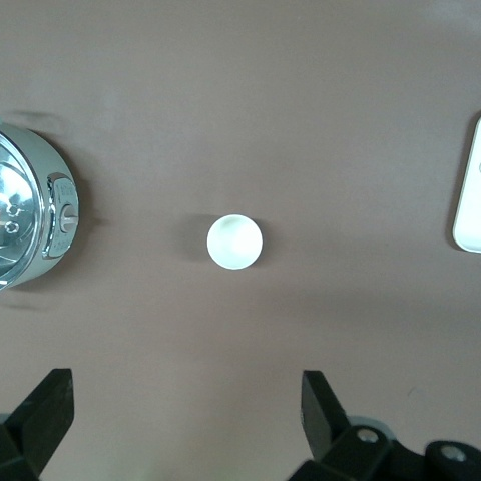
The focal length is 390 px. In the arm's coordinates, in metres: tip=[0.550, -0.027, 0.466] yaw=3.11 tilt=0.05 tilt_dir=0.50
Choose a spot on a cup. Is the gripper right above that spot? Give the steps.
Cup: pixel (235, 242)
Spot straight below the gripper: (215, 258)
Offset right in the picture ≈ 0.029 m
Offset up in the picture ≈ 0.021 m
Picture right, in the arm's axes = (cos(yaw), sin(yaw)) = (cos(3.11), sin(3.11)) = (-1.000, 0.032)
Picture up, in the arm's axes = (-sin(yaw), cos(yaw)) = (-0.032, -1.000)
Move = offset right · picture right + offset up · picture up = 0.029 · (-1.000, 0.032) + 0.021 · (-0.032, -1.000) = (-0.030, -0.020) m
Target = tip + move = (0.550, -0.027) + (-0.030, -0.020) = (0.520, -0.047) m
Distance to move = √((-0.030)² + (-0.020)²) = 0.036 m
Lined up (within 0.02 m)? 0.036 ≥ 0.02, so no
